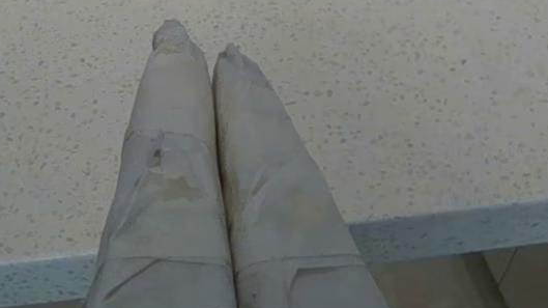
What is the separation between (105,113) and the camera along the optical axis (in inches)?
14.49

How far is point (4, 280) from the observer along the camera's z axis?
30.6cm

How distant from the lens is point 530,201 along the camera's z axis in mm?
346

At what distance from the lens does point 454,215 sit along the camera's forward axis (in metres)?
0.342

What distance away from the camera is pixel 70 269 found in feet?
1.013

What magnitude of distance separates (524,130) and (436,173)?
0.057m

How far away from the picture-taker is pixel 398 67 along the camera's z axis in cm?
40.1

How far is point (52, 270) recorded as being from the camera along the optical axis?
12.11 inches

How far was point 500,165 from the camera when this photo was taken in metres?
0.357

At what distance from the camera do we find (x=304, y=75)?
15.50 inches

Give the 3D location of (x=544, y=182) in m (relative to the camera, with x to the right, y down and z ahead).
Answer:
(0.127, 0.013, 0.352)

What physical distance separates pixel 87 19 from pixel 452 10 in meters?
0.230

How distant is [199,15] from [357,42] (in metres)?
0.100

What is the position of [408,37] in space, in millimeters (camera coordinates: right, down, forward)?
(78, -70, 418)

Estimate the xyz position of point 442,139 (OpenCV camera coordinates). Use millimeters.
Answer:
(85, -8, 367)
